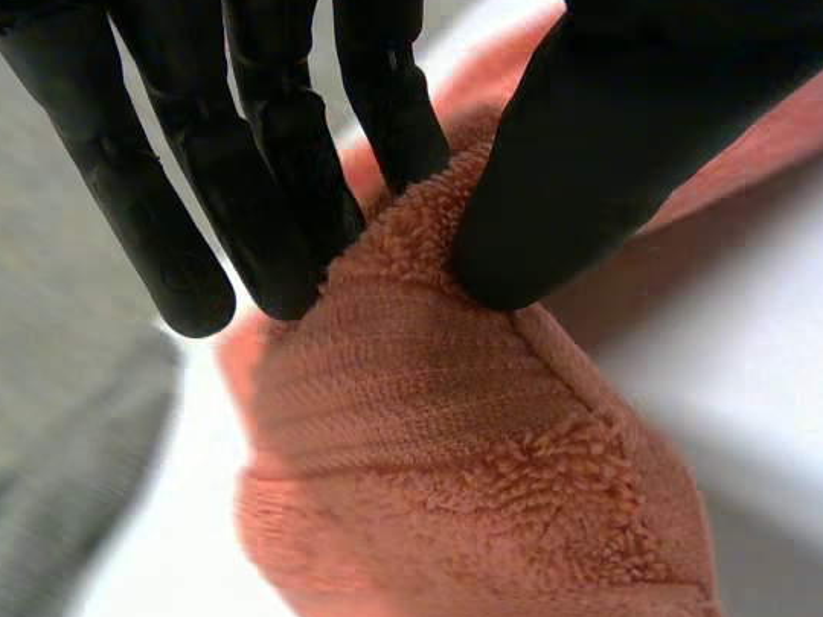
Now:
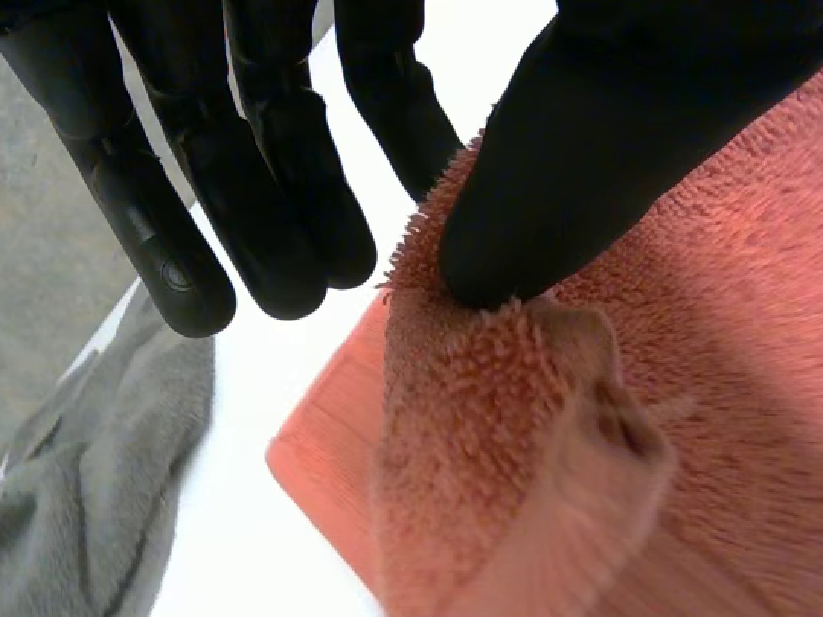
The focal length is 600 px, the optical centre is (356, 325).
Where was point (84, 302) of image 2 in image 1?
[83, 356]
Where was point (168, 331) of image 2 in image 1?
[132, 393]
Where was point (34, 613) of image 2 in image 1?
out of view
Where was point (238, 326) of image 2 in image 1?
[199, 396]
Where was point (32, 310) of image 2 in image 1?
[30, 358]
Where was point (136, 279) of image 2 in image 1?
[139, 339]
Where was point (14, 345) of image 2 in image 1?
[6, 392]
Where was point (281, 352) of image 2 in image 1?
[225, 430]
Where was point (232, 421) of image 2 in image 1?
[160, 501]
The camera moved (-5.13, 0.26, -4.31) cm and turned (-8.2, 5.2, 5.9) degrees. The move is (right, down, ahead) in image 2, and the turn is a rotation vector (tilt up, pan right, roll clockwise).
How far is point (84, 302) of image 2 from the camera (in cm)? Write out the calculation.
Same point in image 1: (83, 356)
Lens distortion: small
Without the rotation = (83, 356) rotated by (8.2, -5.2, -5.9) degrees = (15, 302)
Parallax in x = 15 - 84 = -69 px
Pixels from centre = 15 - 356 = -341 px
Depth = (focal length * move right - pixels from centre * move ahead) / parallax = (600 * (-5.13) - (-341) * (-4.31)) / (-69) = (-3078 - 1469.71) / (-69) = -4547.71 / (-69) = 65.9 cm
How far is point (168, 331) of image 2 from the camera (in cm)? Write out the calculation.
Same point in image 1: (132, 393)
Lens distortion: small
Without the rotation = (132, 393) rotated by (8.2, -5.2, -5.9) degrees = (74, 334)
Parallax in x = 74 - 168 = -94 px
Pixels from centre = 74 - 356 = -282 px
Depth = (focal length * move right - pixels from centre * move ahead) / parallax = (600 * (-5.13) - (-282) * (-4.31)) / (-94) = (-3078 - 1215.42) / (-94) = -4293.42 / (-94) = 45.7 cm
